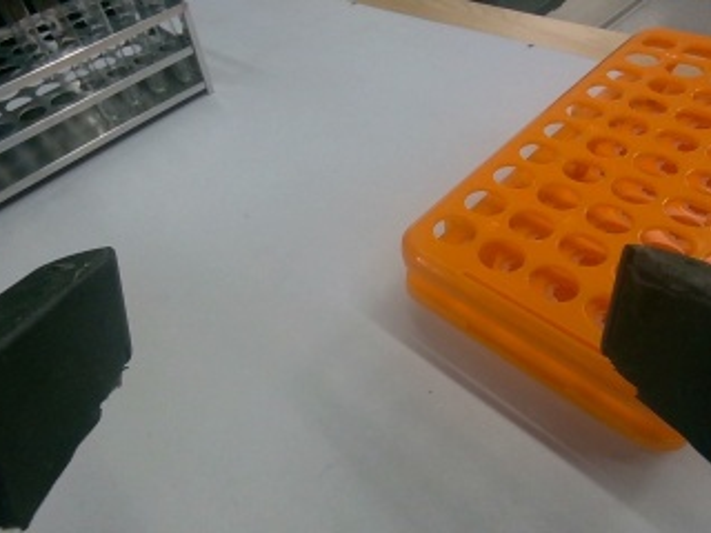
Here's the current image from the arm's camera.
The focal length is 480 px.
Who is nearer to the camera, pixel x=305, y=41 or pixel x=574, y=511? Pixel x=574, y=511
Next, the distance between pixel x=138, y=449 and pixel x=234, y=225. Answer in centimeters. About 13.9 cm
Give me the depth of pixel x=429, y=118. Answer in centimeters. About 35.0 cm
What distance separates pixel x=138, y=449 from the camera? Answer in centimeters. About 20.2 cm
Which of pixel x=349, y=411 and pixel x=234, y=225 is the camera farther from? Pixel x=234, y=225
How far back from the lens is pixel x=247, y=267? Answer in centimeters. About 26.8 cm
